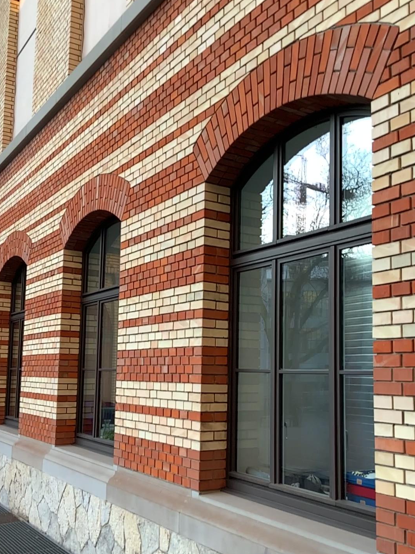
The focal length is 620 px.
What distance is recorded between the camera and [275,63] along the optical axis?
4.20 meters

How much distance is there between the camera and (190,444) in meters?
4.70

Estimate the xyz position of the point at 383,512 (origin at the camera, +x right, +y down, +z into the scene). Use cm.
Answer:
(88, 117, 303)

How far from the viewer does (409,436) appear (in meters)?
2.93

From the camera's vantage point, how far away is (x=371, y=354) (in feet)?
10.4

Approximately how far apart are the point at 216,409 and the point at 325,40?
8.67 ft

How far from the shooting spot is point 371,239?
3.25 meters

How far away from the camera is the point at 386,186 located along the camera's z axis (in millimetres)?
3217

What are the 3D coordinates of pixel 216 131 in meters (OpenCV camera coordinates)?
(0.07, -1.10, 4.74)

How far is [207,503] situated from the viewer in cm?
428

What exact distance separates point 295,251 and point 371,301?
1.12 metres

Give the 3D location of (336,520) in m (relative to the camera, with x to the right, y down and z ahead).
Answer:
(0.76, 1.43, 3.56)

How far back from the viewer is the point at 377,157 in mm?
3309

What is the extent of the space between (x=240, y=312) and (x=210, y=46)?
210 centimetres

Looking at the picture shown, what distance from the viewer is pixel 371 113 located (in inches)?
136

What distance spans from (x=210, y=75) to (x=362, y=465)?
309 centimetres

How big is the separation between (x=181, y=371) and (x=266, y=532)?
1.54 m
